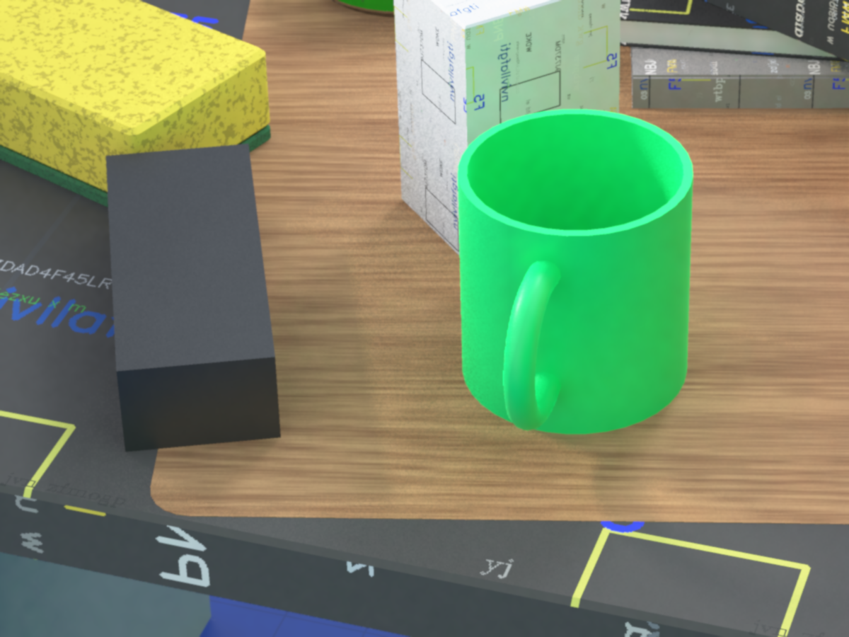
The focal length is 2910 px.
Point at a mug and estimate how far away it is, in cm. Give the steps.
Pixel: (574, 289)
Opposite edges: (575, 109), (575, 433)
Size in pixels = 433 - 109 = 324 px
Physical size ≈ 10.7 cm
Depth = focal length × physical size / size in pixels = 2910 × 10.7 / 324 = 96.1 cm
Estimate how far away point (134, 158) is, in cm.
103.1
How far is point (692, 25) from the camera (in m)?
1.112
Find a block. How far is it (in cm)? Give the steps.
Pixel: (189, 299)
Opposite edges: (113, 304), (266, 290)
Size in pixels = √((266 - 113)² + (304 - 290)²) = 154 px
Physical size ≈ 5.0 cm
Depth = focal length × physical size / size in pixels = 2910 × 5.0 / 154 = 94.5 cm
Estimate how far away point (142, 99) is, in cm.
105.1
